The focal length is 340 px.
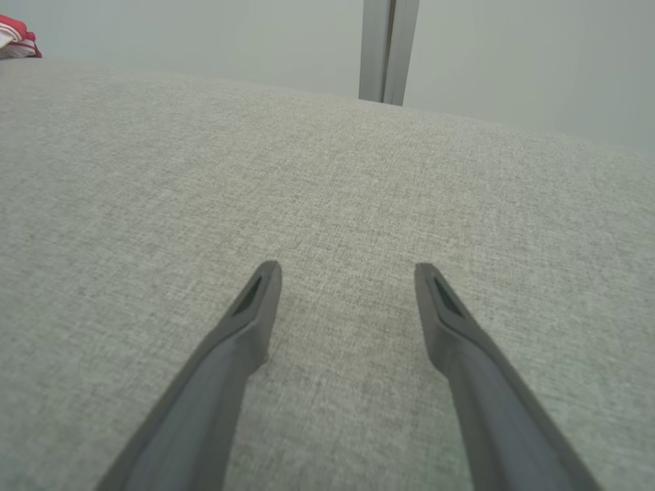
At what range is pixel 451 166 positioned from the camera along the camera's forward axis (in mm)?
177

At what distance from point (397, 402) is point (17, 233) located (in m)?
0.158

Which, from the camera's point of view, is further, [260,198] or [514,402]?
[260,198]

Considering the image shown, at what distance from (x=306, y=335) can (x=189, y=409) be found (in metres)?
0.045

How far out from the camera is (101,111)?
0.224 meters

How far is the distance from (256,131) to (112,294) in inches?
4.92

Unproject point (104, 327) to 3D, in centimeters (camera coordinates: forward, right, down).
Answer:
(10.5, -6.9, 2.6)

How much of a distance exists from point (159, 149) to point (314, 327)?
0.140 m

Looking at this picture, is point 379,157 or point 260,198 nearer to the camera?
point 260,198

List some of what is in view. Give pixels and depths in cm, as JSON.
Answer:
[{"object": "pale post", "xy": [387, 48], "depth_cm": 50.5}, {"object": "plain grey wall", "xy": [581, 69], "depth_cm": 43.4}]

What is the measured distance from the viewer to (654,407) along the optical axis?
8.8 cm

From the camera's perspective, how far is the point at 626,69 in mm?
416

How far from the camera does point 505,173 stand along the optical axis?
0.572 feet

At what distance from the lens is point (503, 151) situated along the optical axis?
19.8 centimetres

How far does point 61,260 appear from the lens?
12.5cm

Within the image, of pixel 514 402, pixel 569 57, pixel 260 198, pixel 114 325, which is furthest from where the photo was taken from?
pixel 569 57

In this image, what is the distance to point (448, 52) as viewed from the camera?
18.76 inches

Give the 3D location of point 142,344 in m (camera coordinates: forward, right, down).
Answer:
(0.102, -0.055, 0.030)
